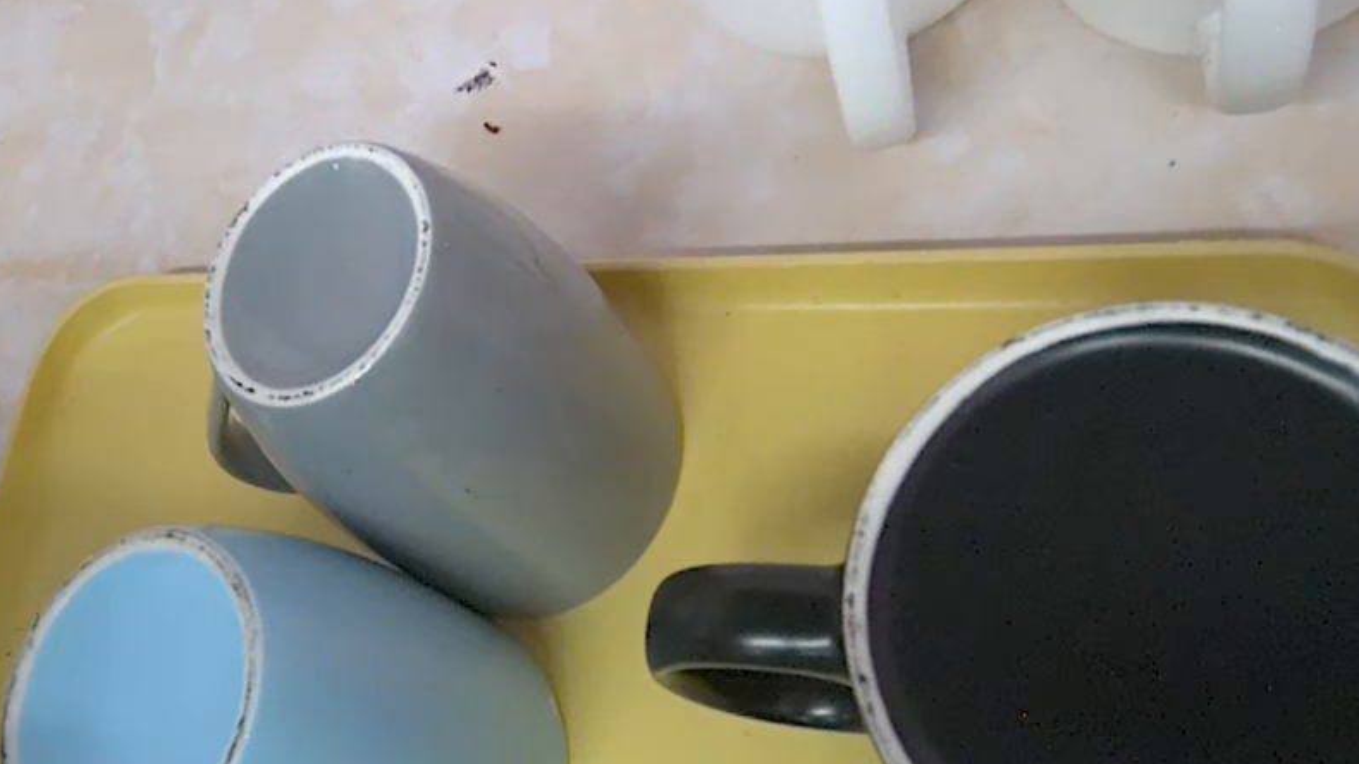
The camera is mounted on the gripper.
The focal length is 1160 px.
To move the view from the matte black end mug near 1179,627 over to the grey mug near 434,384, should the frame pan right or left?

left

If a person has spotted the matte black end mug near 1179,627, is looking rightward in the picture the right advice for finding the grey mug near 434,384?

no

In normalised coordinates running from -1 at the left edge to +1 at the right edge, is the blue mug near 284,742's horizontal coordinate positive or negative?

negative

If the photo were mistakenly rotated 180 degrees and then flipped top-to-bottom, which side of centre would the blue mug near 284,742 be on, left or right?

right

